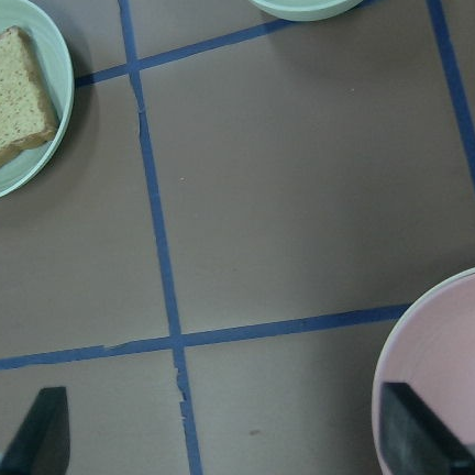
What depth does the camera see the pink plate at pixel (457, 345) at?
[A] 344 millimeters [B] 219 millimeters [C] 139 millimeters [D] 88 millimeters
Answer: [A] 344 millimeters
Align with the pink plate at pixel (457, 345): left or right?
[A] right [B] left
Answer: [A] right
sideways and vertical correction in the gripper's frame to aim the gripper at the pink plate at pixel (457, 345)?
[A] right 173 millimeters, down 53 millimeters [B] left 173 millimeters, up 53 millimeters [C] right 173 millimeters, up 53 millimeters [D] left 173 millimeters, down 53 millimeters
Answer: [A] right 173 millimeters, down 53 millimeters
